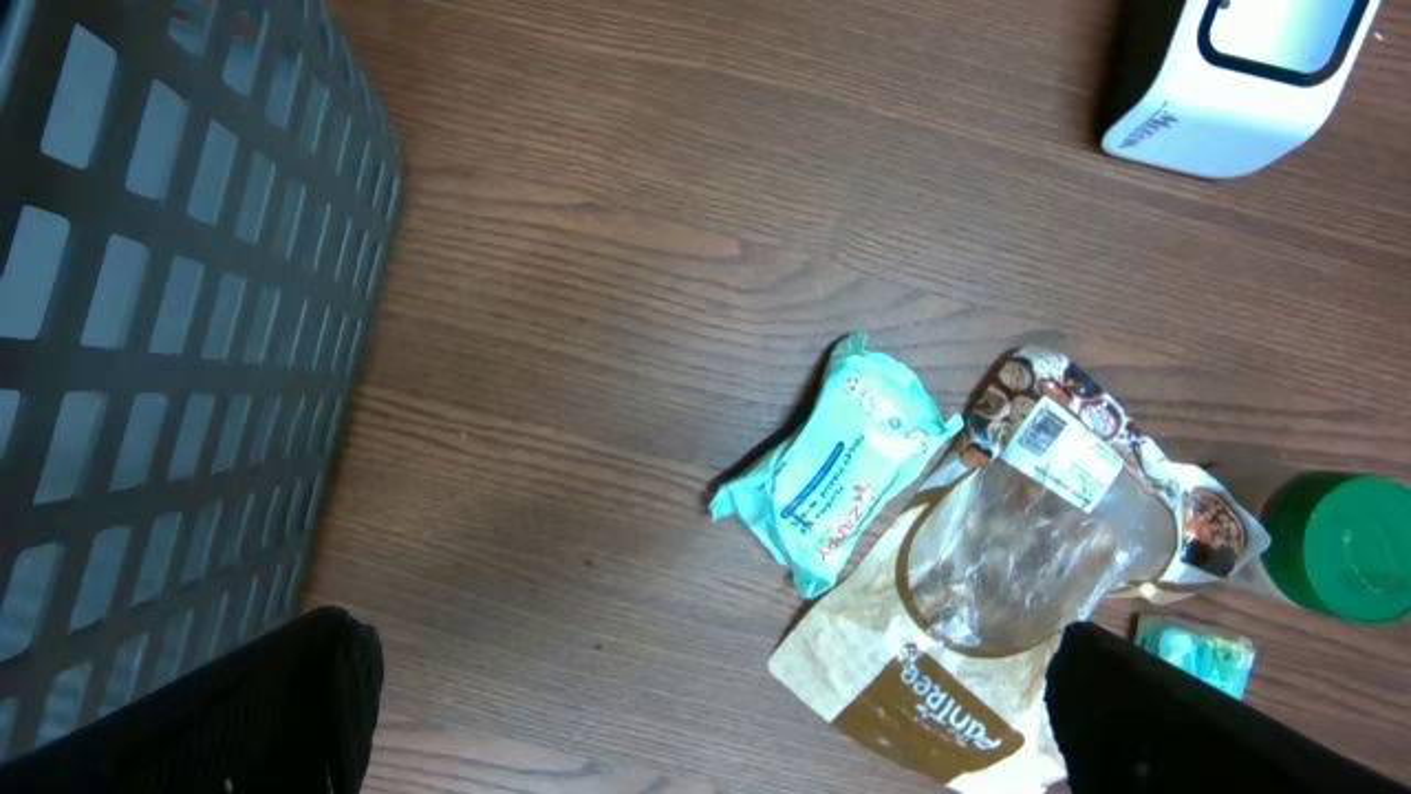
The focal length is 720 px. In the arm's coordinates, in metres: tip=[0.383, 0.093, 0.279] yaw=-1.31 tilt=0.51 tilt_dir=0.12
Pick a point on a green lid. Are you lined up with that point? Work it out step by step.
Green lid: pixel (1339, 517)
Going straight down, the gripper lands at: (663, 488)
Gap right in the picture ≈ 0.297 m
Gap up in the picture ≈ -0.004 m
Picture right, in the arm's axes = (cos(yaw), sin(yaw)) = (cos(-1.31), sin(-1.31)) = (0.258, -0.966)
Picture up, in the arm's axes = (-sin(yaw), cos(yaw)) = (0.966, 0.258)
Move = gap right × picture right + gap up × picture up = 0.297 × (0.258, -0.966) + (-0.004) × (0.966, 0.258) = (0.073, -0.288) m
New position = tip + move = (0.383, 0.093) + (0.073, -0.288) = (0.456, -0.195) m
Distance to move = √(0.073² + (-0.288)²) = 0.297 m
Lined up (within 0.02 m)? 0.297 ≥ 0.02, so no
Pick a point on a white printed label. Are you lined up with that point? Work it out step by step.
White printed label: pixel (1054, 451)
Going straight down, the gripper lands at: (663, 488)
Gap right in the picture ≈ 0.192 m
Gap up in the picture ≈ 0.023 m
Picture right, in the arm's axes = (cos(yaw), sin(yaw)) = (cos(-1.31), sin(-1.31)) = (0.258, -0.966)
Picture up, in the arm's axes = (-sin(yaw), cos(yaw)) = (0.966, 0.258)
Move = gap right × picture right + gap up × picture up = 0.192 × (0.258, -0.966) + 0.023 × (0.966, 0.258) = (0.072, -0.180) m
New position = tip + move = (0.383, 0.093) + (0.072, -0.180) = (0.455, -0.087) m
Distance to move = √(0.072² + (-0.180)²) = 0.194 m
Lined up (within 0.02 m)? 0.194 ≥ 0.02, so no
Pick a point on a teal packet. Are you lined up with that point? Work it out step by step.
Teal packet: pixel (805, 497)
Going straight down, the gripper lands at: (663, 488)
Gap right in the picture ≈ 0.069 m
Gap up in the picture ≈ -0.001 m
Picture right, in the arm's axes = (cos(yaw), sin(yaw)) = (cos(-1.31), sin(-1.31)) = (0.258, -0.966)
Picture up, in the arm's axes = (-sin(yaw), cos(yaw)) = (0.966, 0.258)
Move = gap right × picture right + gap up × picture up = 0.069 × (0.258, -0.966) + (-0.001) × (0.966, 0.258) = (0.017, -0.067) m
New position = tip + move = (0.383, 0.093) + (0.017, -0.067) = (0.400, 0.026) m
Distance to move = √(0.017² + (-0.067)²) = 0.069 m
Lined up (within 0.02 m)? 0.069 ≥ 0.02, so no
